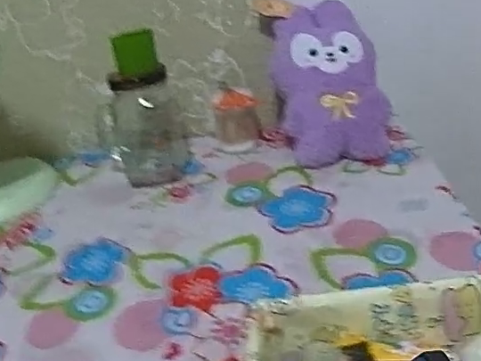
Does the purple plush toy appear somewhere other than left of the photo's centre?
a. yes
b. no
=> a.
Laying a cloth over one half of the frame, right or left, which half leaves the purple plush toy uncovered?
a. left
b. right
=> a.
